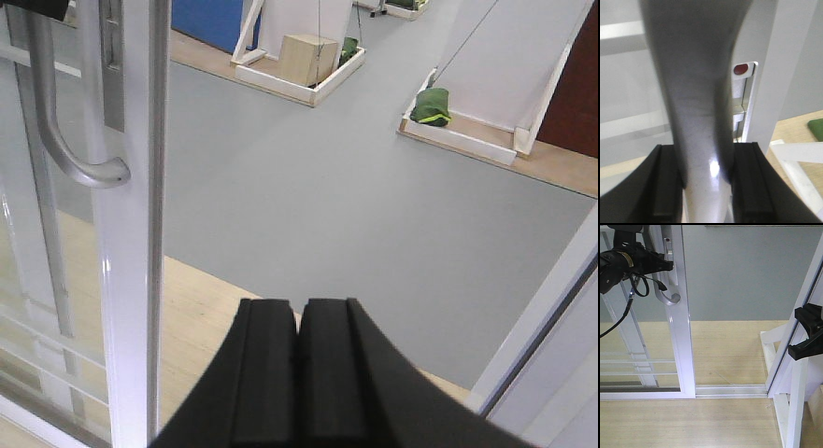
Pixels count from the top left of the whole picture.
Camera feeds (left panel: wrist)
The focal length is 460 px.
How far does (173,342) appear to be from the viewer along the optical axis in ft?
3.92

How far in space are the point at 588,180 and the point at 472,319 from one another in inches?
57.54

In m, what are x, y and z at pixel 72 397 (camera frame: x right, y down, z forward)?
(-0.402, 0.344, 0.843)

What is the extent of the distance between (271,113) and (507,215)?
1269mm

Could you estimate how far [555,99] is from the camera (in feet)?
8.80

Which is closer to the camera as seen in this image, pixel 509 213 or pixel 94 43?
pixel 94 43

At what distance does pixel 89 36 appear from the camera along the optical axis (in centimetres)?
42.0

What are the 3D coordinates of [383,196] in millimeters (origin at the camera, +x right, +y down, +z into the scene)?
(373, -46, 2002)

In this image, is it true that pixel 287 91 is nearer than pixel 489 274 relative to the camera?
No

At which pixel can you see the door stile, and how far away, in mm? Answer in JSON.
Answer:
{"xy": [128, 279], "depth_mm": 624}

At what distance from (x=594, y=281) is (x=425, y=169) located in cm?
198.2

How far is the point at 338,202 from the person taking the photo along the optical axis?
1.90 metres

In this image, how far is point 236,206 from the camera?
1.77 m

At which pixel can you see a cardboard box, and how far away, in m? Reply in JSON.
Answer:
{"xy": [308, 57], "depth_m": 2.681}

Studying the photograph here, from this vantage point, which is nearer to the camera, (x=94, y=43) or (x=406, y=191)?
(x=94, y=43)

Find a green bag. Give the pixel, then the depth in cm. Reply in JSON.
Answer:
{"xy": [431, 106], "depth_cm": 254.6}

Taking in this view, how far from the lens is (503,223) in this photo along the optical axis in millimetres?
1992

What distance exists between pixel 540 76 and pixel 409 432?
304.2 cm

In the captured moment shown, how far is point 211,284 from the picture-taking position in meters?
1.38

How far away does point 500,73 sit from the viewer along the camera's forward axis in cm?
272.7
